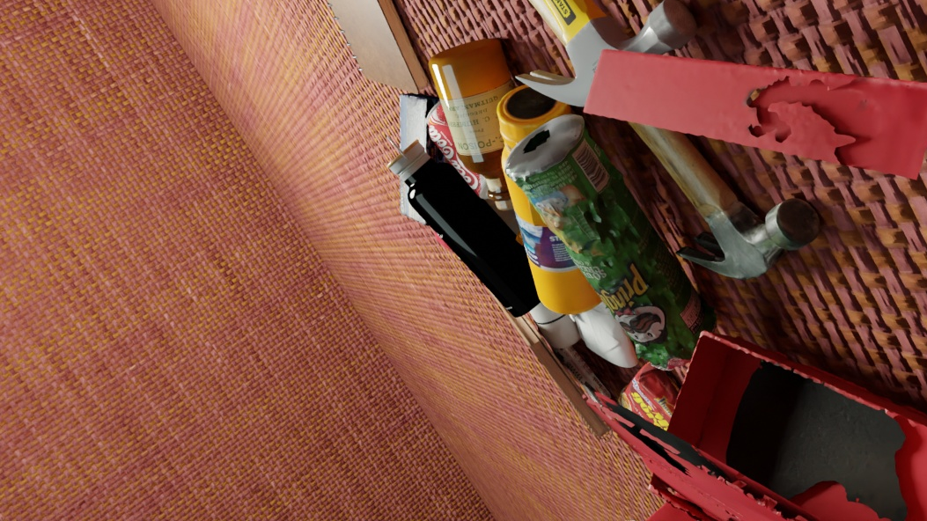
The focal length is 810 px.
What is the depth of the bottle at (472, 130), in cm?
74.7
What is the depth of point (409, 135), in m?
0.952
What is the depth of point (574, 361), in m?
1.064
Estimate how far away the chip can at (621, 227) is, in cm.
64.1
